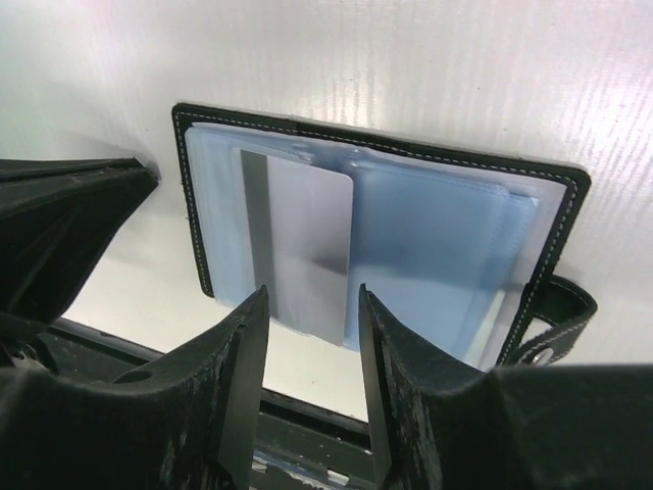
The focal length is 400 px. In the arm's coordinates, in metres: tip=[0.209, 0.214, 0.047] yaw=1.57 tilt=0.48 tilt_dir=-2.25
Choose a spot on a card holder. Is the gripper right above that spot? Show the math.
Card holder: pixel (313, 211)
Where the gripper would land: (337, 261)
Error right in the image ≈ -0.010 m
Error up in the image ≈ 0.022 m
Image right, in the arm's axes = (cos(yaw), sin(yaw)) = (cos(1.57), sin(1.57)) = (0.001, 1.000)
Image up, in the arm's axes = (-sin(yaw), cos(yaw)) = (-1.000, 0.001)
Move = error right × image right + error up × image up = -0.010 × (0.001, 1.000) + 0.022 × (-1.000, 0.001) = (-0.022, -0.010) m
New position = tip + move = (0.209, 0.214) + (-0.022, -0.010) = (0.187, 0.204) m
Distance to move = √((-0.022)² + (-0.010)²) = 0.024 m
Lined up (within 0.02 m)? 0.024 ≥ 0.02, so no
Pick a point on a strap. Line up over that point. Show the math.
Strap: pixel (567, 306)
Where the gripper would land: (337, 261)
Error right in the image ≈ 0.087 m
Error up in the image ≈ 0.001 m
Image right, in the arm's axes = (cos(yaw), sin(yaw)) = (cos(1.57), sin(1.57)) = (0.001, 1.000)
Image up, in the arm's axes = (-sin(yaw), cos(yaw)) = (-1.000, 0.001)
Move = error right × image right + error up × image up = 0.087 × (0.001, 1.000) + 0.001 × (-1.000, 0.001) = (-0.001, 0.087) m
New position = tip + move = (0.209, 0.214) + (-0.001, 0.087) = (0.208, 0.301) m
Distance to move = √((-0.001)² + 0.087²) = 0.087 m
Lined up before moving (within 0.02 m)? 0.087 ≥ 0.02, so no
